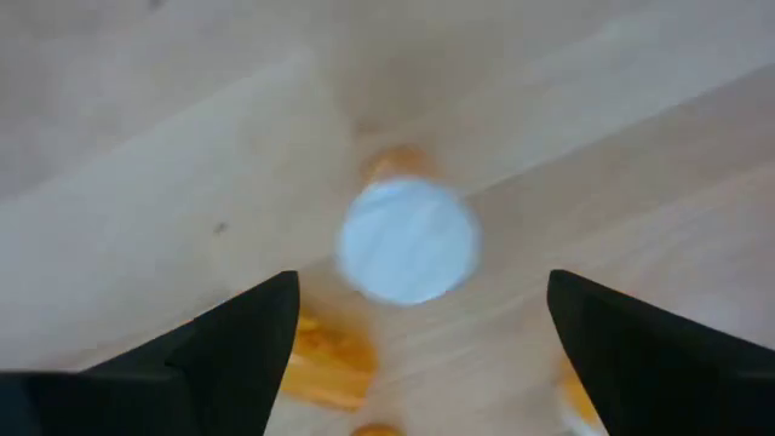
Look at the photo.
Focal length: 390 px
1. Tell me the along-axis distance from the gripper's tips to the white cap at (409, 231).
24 mm along the approach axis.
